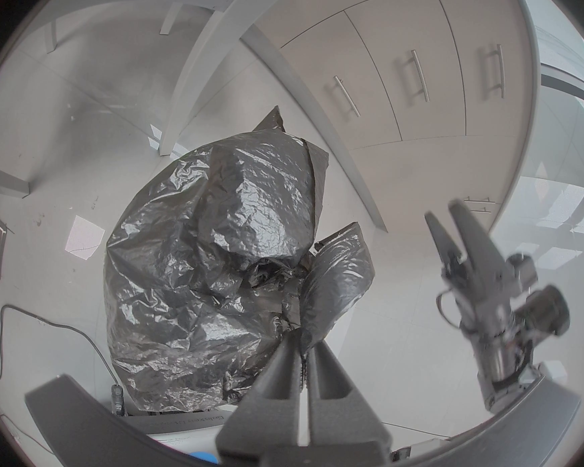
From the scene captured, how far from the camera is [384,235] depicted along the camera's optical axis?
120.3 centimetres

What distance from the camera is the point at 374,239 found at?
4.089ft

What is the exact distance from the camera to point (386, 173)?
27.15 inches

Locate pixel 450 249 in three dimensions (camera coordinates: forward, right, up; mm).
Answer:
(166, 194, -17)

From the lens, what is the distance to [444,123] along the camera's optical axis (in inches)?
14.55

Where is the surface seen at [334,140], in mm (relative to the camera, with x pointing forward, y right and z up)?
(711, 185, 417)

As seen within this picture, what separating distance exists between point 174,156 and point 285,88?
0.491 m

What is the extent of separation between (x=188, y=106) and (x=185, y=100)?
17 mm

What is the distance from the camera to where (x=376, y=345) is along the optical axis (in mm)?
876

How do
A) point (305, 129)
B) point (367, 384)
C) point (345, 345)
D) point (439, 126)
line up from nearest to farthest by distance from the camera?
point (439, 126)
point (305, 129)
point (367, 384)
point (345, 345)

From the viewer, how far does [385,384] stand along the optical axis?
0.717 metres

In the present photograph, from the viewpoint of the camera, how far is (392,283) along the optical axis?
1011mm

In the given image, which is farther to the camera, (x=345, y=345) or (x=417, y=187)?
(x=345, y=345)

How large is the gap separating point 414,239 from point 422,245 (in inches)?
2.82

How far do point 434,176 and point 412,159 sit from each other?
4.94 inches

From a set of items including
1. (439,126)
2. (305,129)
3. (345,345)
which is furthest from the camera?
(345,345)

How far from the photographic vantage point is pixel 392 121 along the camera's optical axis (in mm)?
464

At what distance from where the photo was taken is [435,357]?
63.3 centimetres

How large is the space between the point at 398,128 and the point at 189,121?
62.8cm

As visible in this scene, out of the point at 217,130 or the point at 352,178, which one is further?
the point at 352,178

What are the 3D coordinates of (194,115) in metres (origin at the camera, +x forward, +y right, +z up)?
(0.360, -0.246, 0.299)

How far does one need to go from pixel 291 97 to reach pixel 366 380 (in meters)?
1.508

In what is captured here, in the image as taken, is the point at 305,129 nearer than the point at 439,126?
No
